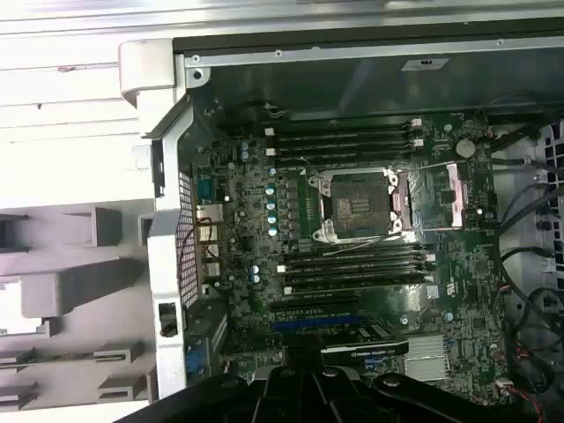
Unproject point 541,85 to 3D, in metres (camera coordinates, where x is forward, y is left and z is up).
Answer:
(0.307, -0.231, 0.116)

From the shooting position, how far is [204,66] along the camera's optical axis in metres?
0.211

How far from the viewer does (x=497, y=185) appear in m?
0.380

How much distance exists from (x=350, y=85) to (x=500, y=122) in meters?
0.217

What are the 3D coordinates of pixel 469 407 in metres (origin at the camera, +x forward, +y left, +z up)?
(0.096, -0.052, -0.053)

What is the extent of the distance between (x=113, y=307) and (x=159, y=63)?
262 millimetres

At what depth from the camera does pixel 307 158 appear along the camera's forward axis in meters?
0.361

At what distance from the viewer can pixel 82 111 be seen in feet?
1.228

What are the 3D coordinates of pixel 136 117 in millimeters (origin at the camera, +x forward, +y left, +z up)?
(376, 158, 107)

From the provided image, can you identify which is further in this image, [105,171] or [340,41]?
[105,171]

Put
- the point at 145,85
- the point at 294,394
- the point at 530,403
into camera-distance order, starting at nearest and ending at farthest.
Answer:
the point at 294,394 → the point at 145,85 → the point at 530,403

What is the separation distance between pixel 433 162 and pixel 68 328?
41.9 centimetres

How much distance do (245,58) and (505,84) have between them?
0.237 meters

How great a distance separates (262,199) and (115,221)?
6.02 inches

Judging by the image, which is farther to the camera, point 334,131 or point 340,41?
point 334,131

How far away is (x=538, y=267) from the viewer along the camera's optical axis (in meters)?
0.374

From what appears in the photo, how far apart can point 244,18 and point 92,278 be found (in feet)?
1.005

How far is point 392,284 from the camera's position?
1.171ft

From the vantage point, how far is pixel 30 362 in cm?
34.3

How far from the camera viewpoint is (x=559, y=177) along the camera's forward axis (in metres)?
0.357

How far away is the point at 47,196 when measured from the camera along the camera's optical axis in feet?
1.212

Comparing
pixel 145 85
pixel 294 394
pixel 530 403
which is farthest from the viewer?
pixel 530 403
